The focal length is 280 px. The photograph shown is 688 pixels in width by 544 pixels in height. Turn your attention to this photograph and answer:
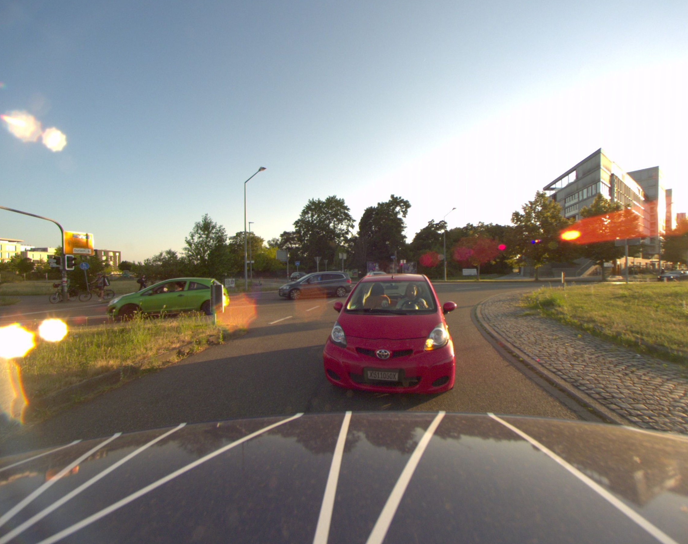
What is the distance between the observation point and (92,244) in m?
19.9

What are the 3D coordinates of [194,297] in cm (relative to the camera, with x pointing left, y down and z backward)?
(550, 95, -1029)

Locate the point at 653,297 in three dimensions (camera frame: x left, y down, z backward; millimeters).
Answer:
(-12021, 1000, -10450)

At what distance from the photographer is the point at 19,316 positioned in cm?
1310

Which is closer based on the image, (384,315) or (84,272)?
(384,315)

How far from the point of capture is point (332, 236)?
7252 cm

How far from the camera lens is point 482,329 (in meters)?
7.21

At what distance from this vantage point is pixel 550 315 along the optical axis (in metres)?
8.08

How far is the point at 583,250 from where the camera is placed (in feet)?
121

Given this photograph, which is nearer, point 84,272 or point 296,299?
point 296,299

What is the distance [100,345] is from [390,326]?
20.7 feet

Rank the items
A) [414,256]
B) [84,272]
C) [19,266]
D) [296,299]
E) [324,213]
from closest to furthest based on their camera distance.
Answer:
[296,299] < [84,272] < [414,256] < [324,213] < [19,266]

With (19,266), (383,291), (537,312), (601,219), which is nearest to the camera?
(383,291)

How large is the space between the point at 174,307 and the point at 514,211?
47.8 m

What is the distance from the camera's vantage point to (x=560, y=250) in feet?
125

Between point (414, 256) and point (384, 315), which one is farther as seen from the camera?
point (414, 256)

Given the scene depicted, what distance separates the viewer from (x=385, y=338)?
3.31 m

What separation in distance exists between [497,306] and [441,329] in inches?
350

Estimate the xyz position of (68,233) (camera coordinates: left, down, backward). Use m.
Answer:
(17.92, -2.46, -18.35)

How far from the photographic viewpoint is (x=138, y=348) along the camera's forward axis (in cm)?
521

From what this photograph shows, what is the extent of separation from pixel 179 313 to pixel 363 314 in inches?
324

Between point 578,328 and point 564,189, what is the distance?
96.5 metres

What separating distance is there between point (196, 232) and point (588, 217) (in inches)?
2051
